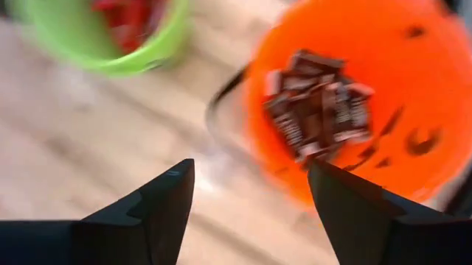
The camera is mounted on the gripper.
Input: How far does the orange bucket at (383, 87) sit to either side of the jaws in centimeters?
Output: right by 15.5
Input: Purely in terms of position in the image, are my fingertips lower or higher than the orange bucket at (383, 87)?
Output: lower
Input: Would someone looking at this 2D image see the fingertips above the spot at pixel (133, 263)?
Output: yes
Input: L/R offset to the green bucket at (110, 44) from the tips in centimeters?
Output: left by 16.7
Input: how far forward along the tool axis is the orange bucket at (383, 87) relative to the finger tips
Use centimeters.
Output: 17.0
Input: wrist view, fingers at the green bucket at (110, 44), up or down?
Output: up
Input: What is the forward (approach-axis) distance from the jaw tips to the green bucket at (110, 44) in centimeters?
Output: 22.2
